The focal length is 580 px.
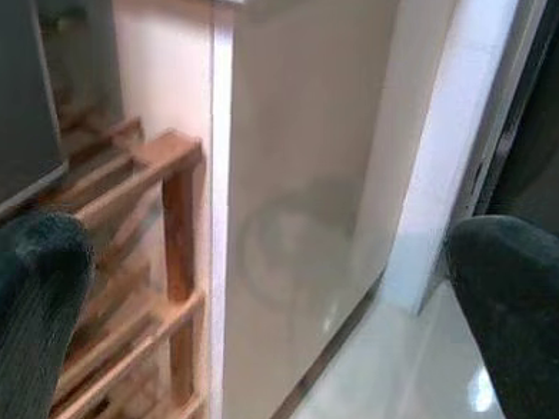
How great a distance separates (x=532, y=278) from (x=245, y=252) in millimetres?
487

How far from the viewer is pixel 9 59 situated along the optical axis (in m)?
0.310

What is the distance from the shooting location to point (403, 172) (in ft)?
3.161

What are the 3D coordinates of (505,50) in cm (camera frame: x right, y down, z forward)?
(32.5, -23.0, 86.4)

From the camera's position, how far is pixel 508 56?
89.1 centimetres

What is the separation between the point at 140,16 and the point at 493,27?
22.63 inches

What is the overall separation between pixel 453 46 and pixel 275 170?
0.454 meters

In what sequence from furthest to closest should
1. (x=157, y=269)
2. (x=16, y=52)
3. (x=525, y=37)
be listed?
(x=525, y=37), (x=157, y=269), (x=16, y=52)

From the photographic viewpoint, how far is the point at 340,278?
90.0cm

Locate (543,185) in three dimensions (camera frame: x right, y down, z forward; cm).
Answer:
(44.9, -4.3, 103.8)

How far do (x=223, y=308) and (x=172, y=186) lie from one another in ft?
0.509

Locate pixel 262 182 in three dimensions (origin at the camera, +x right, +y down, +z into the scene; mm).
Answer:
(-16, -25, 529)

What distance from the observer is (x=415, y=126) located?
91.5 centimetres

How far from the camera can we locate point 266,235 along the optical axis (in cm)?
59.0

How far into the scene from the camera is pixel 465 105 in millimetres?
895

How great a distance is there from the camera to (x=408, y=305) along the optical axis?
43.79 inches

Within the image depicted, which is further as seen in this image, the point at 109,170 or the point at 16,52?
the point at 109,170

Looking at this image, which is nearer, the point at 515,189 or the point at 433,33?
the point at 433,33

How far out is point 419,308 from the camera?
110.0 cm

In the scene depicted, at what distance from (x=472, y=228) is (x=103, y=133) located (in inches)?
16.09

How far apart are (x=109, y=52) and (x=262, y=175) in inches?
6.66

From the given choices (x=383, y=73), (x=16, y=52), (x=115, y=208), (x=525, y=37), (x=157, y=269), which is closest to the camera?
(x=16, y=52)
